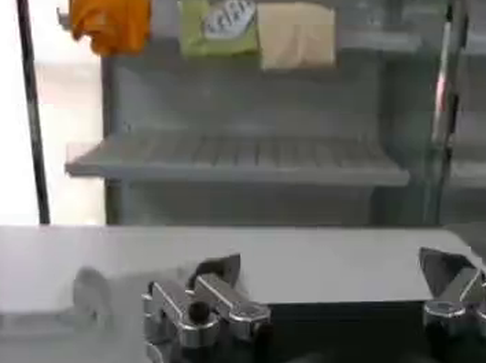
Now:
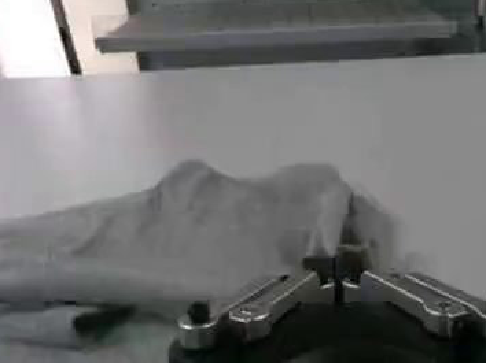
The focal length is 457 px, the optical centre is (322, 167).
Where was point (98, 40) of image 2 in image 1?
[68, 165]
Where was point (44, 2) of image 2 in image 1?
[21, 112]
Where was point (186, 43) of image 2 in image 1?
[155, 174]
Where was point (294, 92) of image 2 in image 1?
[251, 267]
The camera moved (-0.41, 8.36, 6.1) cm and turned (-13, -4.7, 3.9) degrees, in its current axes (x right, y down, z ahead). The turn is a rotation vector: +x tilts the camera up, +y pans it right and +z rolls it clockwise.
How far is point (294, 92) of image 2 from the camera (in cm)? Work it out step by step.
Match in image 1: (251, 267)
Lens distortion: small
Without the rotation = (251, 267) rotated by (13, 4.7, -3.9) degrees = (294, 165)
Disparity in y = 165 - 92 = 73 px
Pixels from centre = 165 - 167 = -2 px
Depth = (focal length * move down - pixels from centre * move ahead) / disparity = (457 * 8.36 - (-2) * 6.1) / 73 = (3820.52 - (-12.2)) / 73 = 3832.72 / 73 = 52.5 cm
